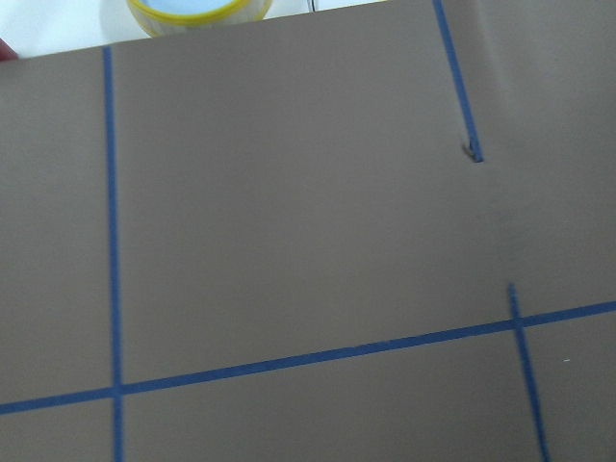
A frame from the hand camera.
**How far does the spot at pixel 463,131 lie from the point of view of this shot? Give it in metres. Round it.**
0.50 m

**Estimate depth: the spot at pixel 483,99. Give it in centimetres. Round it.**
51 cm

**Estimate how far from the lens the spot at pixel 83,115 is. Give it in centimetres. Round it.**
51 cm

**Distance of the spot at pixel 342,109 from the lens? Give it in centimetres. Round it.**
51 cm

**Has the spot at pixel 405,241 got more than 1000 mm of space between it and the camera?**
no

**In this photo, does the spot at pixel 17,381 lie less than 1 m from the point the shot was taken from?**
yes

